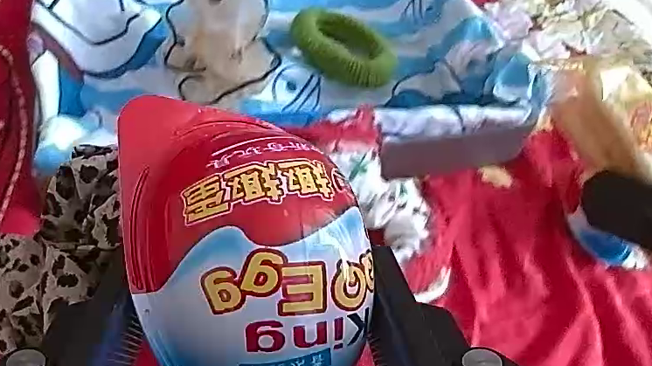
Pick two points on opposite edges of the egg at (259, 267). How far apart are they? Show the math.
Real size ≈ 4.6 cm
Edge pixels: (127, 276), (373, 261)
Apparent size = √((373 − 127)² + (276 − 261)²) = 246 px
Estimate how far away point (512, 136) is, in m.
0.315
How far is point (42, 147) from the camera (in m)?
0.252
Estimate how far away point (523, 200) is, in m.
0.309
